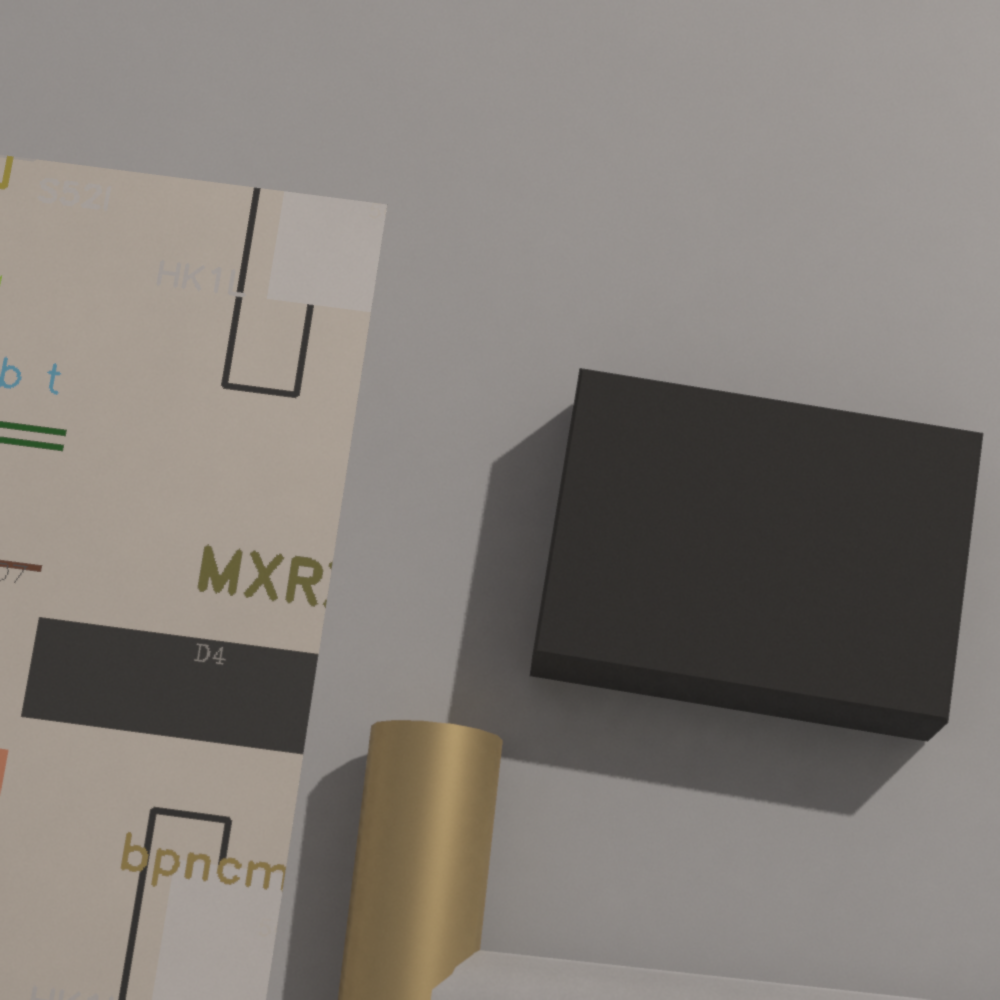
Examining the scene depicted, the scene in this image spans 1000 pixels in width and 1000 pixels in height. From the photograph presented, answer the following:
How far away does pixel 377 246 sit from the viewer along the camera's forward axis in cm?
56.3

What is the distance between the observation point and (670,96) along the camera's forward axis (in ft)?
1.880

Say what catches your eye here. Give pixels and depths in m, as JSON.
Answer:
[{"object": "box", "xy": [759, 555], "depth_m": 0.521}]

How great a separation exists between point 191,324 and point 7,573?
0.067 metres

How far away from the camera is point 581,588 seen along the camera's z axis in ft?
1.701

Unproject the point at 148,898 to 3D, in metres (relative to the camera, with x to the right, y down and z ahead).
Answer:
(-0.072, 0.082, 0.526)

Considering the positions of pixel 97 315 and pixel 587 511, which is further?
pixel 97 315

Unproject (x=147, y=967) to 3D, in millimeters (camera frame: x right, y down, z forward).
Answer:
(-72, 95, 523)

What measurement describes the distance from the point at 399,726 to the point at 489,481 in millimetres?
65

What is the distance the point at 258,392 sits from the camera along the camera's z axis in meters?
0.554

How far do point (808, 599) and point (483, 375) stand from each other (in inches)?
3.51

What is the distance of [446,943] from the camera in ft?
1.643

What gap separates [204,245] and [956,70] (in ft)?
0.566

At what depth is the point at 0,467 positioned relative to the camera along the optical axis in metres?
0.549

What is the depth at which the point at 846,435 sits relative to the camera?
0.527 meters

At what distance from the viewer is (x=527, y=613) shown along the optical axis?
543mm

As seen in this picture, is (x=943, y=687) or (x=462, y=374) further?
(x=462, y=374)
